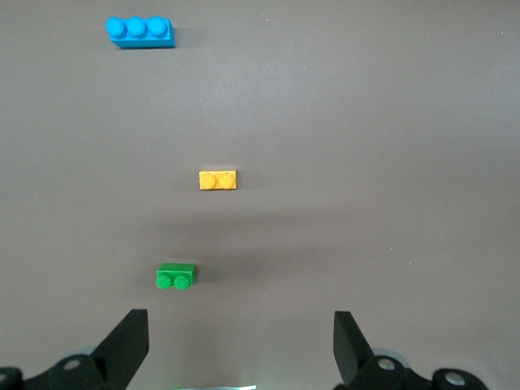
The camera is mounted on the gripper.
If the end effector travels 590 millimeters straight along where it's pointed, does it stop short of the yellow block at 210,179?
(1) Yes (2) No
2
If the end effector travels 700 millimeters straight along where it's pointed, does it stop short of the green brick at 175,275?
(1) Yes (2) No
2
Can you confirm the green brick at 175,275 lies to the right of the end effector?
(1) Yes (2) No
2
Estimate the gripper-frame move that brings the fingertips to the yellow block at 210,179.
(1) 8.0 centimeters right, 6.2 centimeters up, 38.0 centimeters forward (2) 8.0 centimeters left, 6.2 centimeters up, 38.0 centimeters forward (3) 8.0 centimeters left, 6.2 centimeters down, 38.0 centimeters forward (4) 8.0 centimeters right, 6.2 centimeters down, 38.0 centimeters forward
2
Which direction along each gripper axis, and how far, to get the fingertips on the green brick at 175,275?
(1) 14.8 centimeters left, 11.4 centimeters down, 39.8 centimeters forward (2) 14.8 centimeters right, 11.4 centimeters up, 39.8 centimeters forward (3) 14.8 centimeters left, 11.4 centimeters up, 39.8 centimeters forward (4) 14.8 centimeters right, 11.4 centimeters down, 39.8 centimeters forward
1
